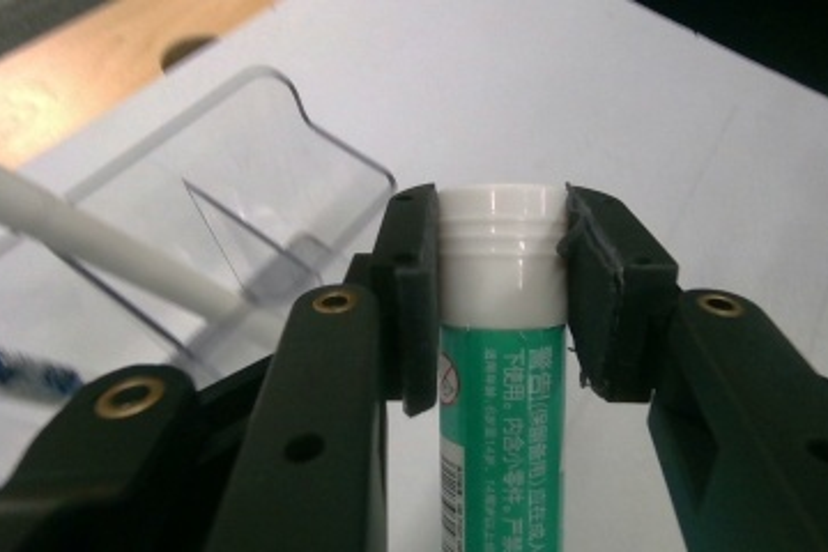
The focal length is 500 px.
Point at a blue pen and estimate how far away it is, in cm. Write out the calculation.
Pixel: (31, 378)
Endpoints: (21, 397), (32, 357)
Size in the image = √((32 − 21)² + (397 − 357)²) = 41 px
Real size ≈ 1.0 cm
Depth = focal length × real size / size in the image = 500 × 1.0 / 41 = 12.2 cm
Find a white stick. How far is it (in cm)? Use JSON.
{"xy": [17, 203], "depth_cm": 11.7}
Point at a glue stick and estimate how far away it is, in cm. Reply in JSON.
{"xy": [502, 219], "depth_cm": 9.7}
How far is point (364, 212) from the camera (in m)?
0.268
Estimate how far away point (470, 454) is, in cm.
9.6
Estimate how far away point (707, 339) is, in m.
0.069
